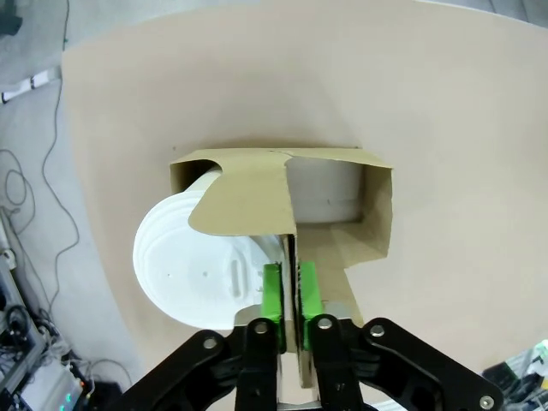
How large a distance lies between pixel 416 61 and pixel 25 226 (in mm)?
1832

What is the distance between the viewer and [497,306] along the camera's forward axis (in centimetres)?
39.2

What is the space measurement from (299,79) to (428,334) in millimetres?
393

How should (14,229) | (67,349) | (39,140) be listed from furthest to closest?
(67,349)
(14,229)
(39,140)

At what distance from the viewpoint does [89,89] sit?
296 mm

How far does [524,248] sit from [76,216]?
162.5 centimetres

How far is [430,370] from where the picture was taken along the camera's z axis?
3.16 inches

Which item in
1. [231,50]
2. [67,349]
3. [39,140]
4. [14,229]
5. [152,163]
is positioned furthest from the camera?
[67,349]

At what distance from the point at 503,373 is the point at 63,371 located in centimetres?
218.3

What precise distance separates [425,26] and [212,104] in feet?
0.844

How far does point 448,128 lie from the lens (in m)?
0.316

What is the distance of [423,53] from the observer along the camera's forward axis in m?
0.291

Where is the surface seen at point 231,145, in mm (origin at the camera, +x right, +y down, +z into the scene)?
(-44, -68, 320)

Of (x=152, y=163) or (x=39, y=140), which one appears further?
(x=39, y=140)

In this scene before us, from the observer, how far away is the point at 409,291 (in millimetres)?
376

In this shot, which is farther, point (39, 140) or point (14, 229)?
point (14, 229)

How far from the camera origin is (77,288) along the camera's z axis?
4.588 feet

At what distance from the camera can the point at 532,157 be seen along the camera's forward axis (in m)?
0.325

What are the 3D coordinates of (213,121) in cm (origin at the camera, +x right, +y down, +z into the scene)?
(-6.3, -9.3, 31.2)

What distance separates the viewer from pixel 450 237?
35.5cm

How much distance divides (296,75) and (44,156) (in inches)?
57.89

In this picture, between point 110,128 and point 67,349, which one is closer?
point 110,128

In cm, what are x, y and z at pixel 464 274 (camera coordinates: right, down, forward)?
(26.6, 9.0, 37.2)
